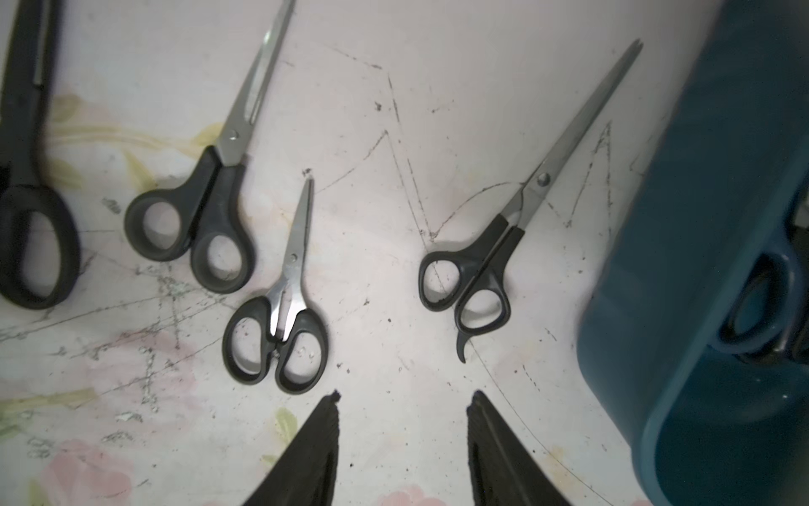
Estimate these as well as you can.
What is the separation between the fingertips and the storage box near (700, 220) (inches)? Round it. Leave out the unit.
Answer:
5
